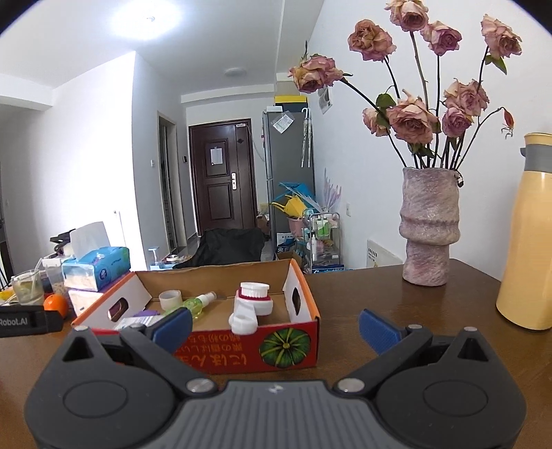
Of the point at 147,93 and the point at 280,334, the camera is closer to the point at 280,334.
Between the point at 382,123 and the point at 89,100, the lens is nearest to the point at 382,123.
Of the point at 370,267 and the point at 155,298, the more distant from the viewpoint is the point at 370,267.
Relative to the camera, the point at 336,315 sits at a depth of 16.1 inches.
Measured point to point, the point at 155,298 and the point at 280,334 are 13.2 inches apart.
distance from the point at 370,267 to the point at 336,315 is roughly 44.0 inches
